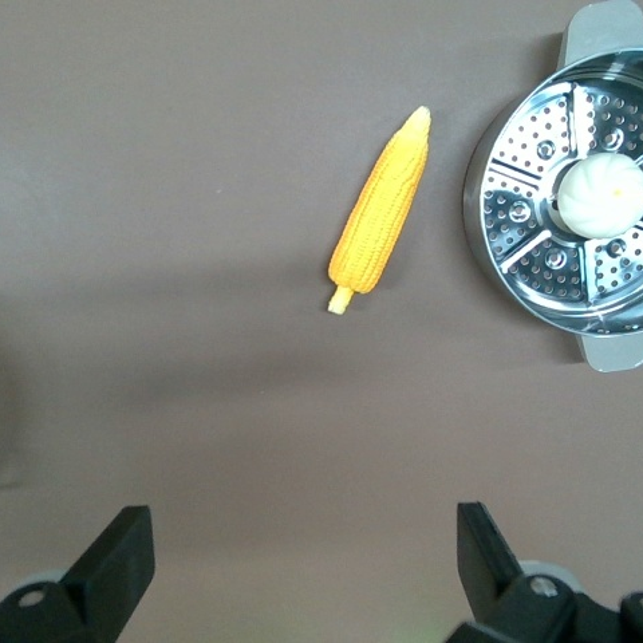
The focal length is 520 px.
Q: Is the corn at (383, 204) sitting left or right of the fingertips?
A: right
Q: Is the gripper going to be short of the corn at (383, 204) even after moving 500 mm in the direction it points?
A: no
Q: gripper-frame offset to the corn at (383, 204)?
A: 54 mm right, 132 mm up, 330 mm forward
